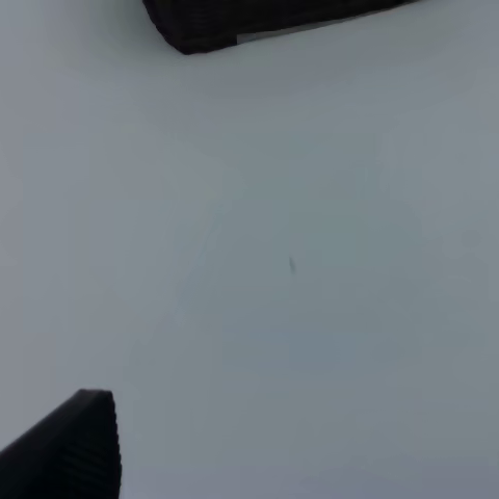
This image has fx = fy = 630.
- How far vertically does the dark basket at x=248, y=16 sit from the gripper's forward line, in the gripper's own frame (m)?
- up 0.053 m
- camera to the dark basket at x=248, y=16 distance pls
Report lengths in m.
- 0.479 m
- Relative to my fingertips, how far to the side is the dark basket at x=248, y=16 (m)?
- left 0.035 m
